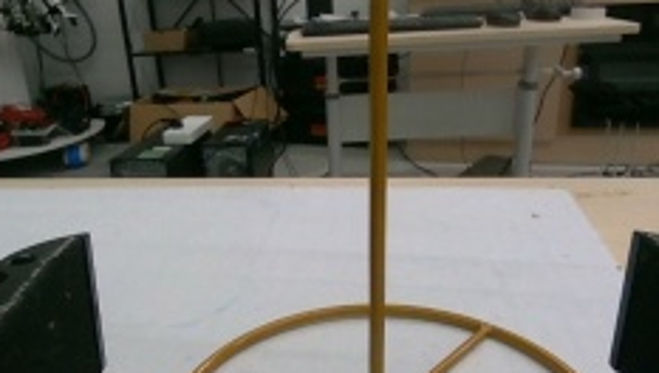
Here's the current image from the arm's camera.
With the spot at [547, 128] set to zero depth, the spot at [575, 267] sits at -2.26 metres.
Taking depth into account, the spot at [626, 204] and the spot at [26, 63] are 3.46 metres apart.
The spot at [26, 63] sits 3.29 metres from the camera.
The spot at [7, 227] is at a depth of 0.42 metres.
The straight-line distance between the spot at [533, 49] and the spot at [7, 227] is 1.68 metres.
